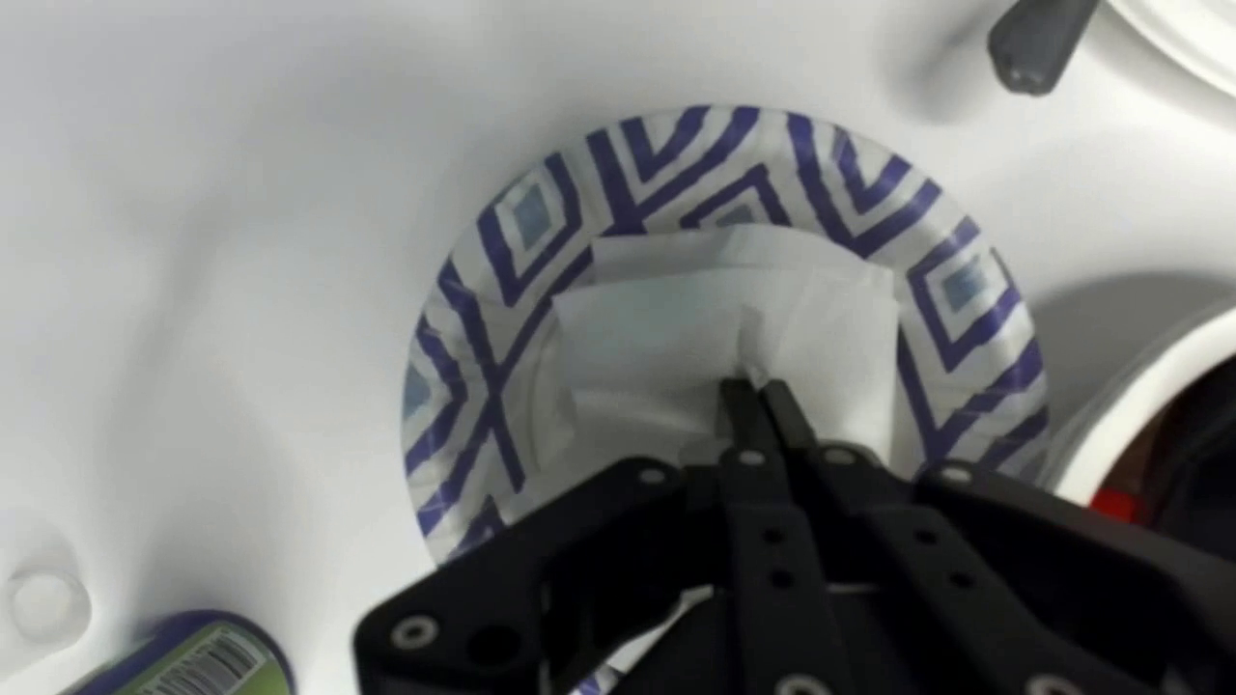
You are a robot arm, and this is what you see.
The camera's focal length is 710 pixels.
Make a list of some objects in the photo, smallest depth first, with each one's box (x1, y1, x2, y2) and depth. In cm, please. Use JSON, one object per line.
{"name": "black handle utensil", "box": [988, 0, 1099, 96], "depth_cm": 15.6}
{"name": "white plastic cap", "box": [5, 570, 92, 650], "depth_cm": 20.8}

